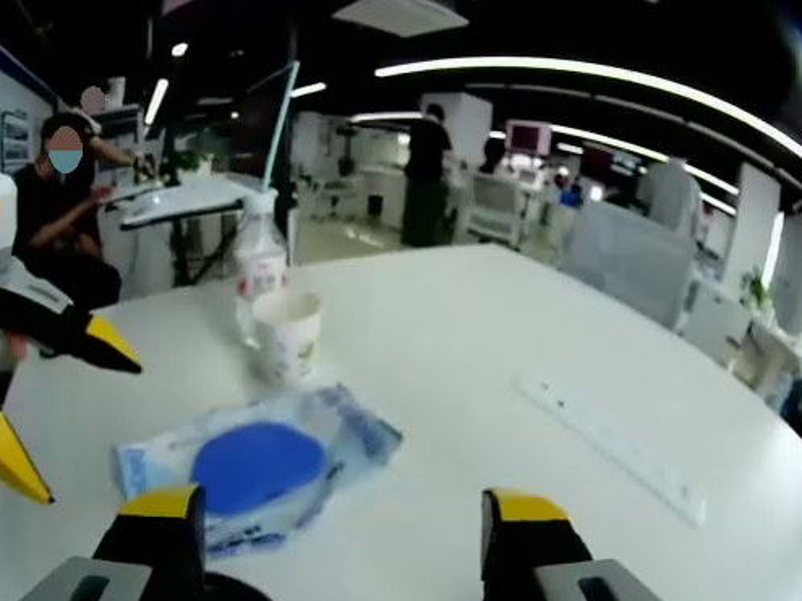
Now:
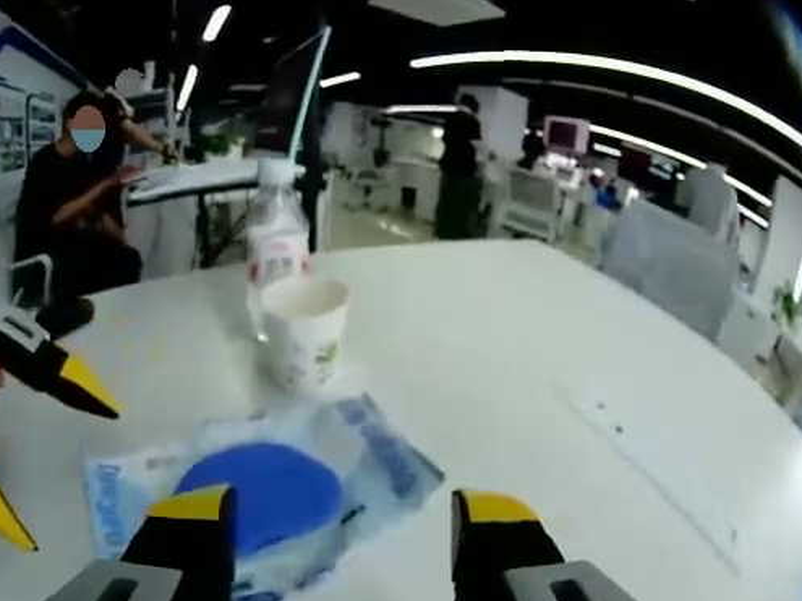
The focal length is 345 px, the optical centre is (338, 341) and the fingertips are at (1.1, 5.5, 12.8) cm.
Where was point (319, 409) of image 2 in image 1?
[303, 397]
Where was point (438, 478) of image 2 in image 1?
[398, 439]
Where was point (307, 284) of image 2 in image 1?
[286, 297]
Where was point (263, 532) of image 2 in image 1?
[265, 489]
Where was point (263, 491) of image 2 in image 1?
[263, 459]
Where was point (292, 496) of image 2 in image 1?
[286, 461]
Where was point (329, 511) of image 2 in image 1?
[317, 469]
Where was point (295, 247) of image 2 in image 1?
[276, 265]
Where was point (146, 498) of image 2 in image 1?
[169, 475]
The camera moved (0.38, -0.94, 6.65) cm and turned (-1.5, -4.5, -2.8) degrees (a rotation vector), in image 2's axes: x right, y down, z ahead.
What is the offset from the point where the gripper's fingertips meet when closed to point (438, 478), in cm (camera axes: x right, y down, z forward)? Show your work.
Match in image 1: (398, 439)
Lens distortion: too large to triangulate
Depth by eye ≈ 18.8 cm
Right of the camera ≈ 5.9 cm
Down from the camera ≈ 8.2 cm
Offset = (right, down, depth) - fingertips = (5.9, 8.2, 18.8) - (1.1, 5.5, 12.8) = (4.8, 2.7, 6.0) cm
Between the fingers? no
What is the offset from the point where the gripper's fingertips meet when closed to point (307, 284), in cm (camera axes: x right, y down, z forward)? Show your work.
Match in image 1: (286, 297)
Lens distortion: small
Without the rotation = (286, 297) rotated by (1.5, 4.5, 2.8) degrees = (316, 286)
Shift in x = 316 - 307 = 9 px, too small to triangulate
Depth by eye ≈ 28.6 cm
Right of the camera = (x - centre x) * depth / focal length = (307 - 338) * 28.6 / 345 = -2.6 cm
Down from the camera = (y - centre y) * depth / focal length = (284 - 341) * 28.6 / 345 = -4.7 cm
Offset = (right, down, depth) - fingertips = (-2.6, -4.7, 28.6) - (1.1, 5.5, 12.8) = (-3.7, -10.2, 15.8) cm
Between the fingers? no
